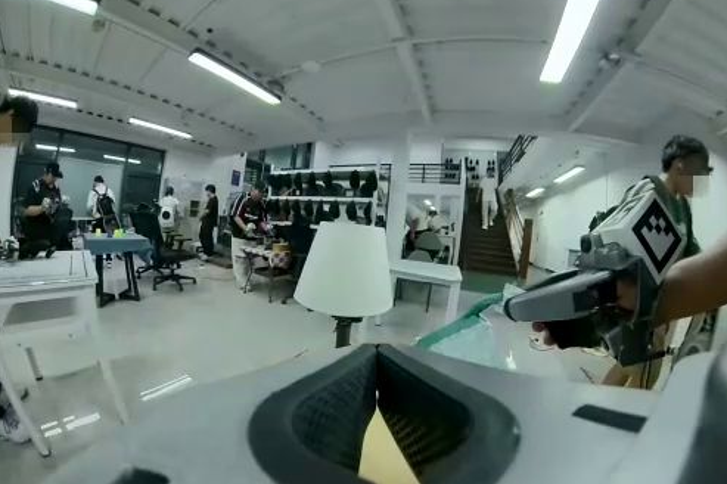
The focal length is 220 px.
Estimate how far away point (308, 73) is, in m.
2.395
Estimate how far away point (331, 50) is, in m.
1.992
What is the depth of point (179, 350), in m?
1.351
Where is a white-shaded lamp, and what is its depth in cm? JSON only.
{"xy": [347, 275], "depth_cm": 40.4}
